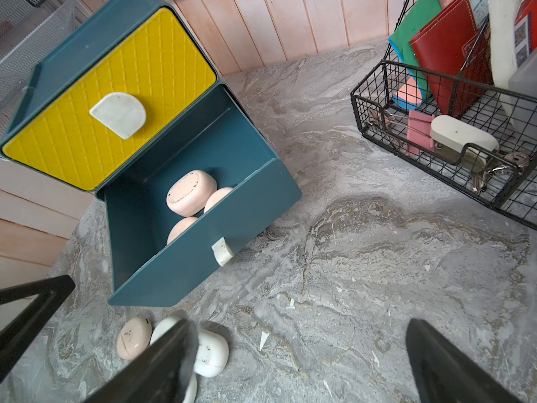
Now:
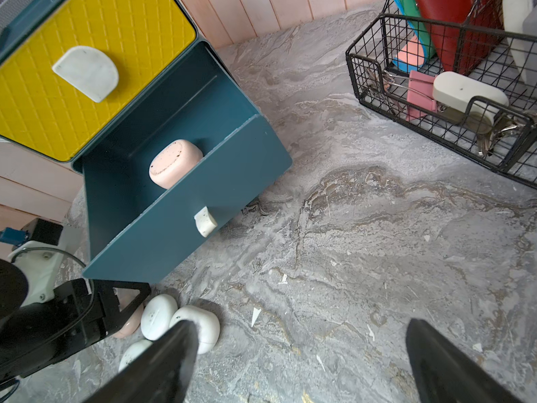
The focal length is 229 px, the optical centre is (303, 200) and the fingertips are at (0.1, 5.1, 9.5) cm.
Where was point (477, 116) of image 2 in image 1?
[471, 157]
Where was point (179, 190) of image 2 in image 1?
[202, 224]
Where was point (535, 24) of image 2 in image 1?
[519, 83]
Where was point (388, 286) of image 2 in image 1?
[392, 314]
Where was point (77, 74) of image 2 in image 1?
[110, 116]
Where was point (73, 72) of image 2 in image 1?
[107, 115]
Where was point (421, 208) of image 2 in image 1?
[421, 238]
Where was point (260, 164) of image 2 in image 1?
[274, 199]
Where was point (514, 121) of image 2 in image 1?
[504, 165]
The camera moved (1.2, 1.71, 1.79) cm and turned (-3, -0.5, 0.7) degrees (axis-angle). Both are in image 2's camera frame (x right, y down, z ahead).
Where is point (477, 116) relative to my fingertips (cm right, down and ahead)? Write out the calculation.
In image 1: (471, 157)
Lens distortion: small, but non-square pixels can throw off triangulation
Depth: about 21.3 cm
Right of the camera: about 16.2 cm
Down from the camera: about -7.3 cm
Offset = (right, down, depth) - fingertips = (16.2, -7.3, 21.3) - (0.1, 5.1, 9.5) = (16.1, -12.4, 11.8) cm
If I closed now, would that point be between the fingertips? no
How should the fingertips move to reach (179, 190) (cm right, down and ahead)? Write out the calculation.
In image 1: (202, 224)
Lens distortion: small
Corrected for the turn = (202, 224) rotated by (3, 0.5, -0.7) degrees = (205, 213)
Parallax in x = 205 - 179 = 26 px
Pixels from centre = 205 - 303 = -98 px
Depth = (focal length * move right - pixels from centre * move ahead) / parallax = (229 * 1.2 - (-98) * 1.79) / 26 = (274.8 - (-175.42)) / 26 = 450.22 / 26 = 17.3 cm
Right of the camera = (x - centre x) * depth / focal length = (179 - 303) * 17.3 / 229 = -9.4 cm
Down from the camera = (y - centre y) * depth / focal length = (190 - 200) * 17.3 / 229 = -0.8 cm
Offset = (right, down, depth) - fingertips = (-9.4, -0.8, 17.3) - (0.1, 5.1, 9.5) = (-9.5, -5.9, 7.8) cm
If I closed now, would that point be between the fingertips? no
